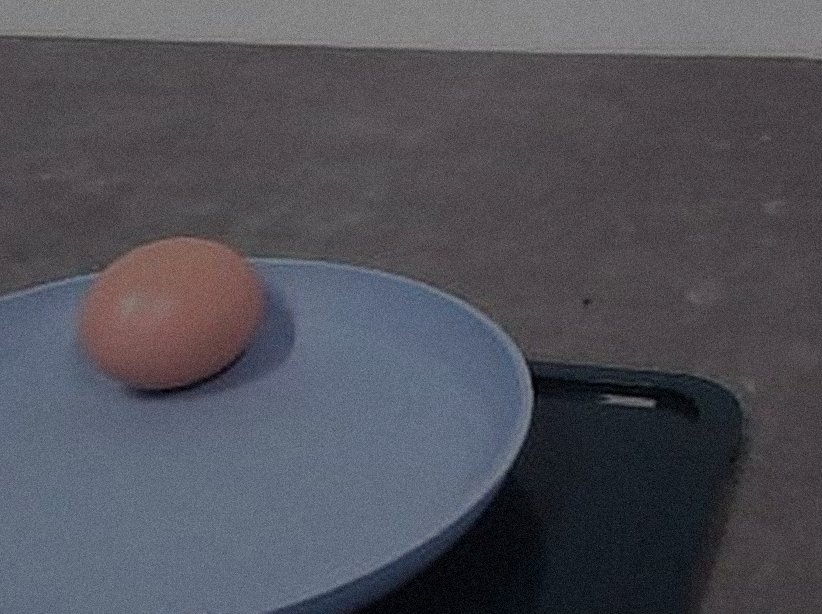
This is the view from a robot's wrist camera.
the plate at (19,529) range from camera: 35.2 cm.
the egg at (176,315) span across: 5.4 cm.
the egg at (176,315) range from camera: 39.2 cm.
